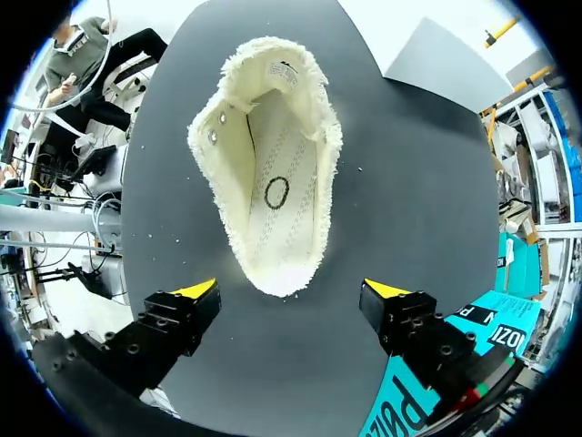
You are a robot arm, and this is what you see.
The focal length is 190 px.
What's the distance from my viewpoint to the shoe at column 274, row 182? 7.3in
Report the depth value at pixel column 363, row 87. 8.3in
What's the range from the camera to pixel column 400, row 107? 8.3in
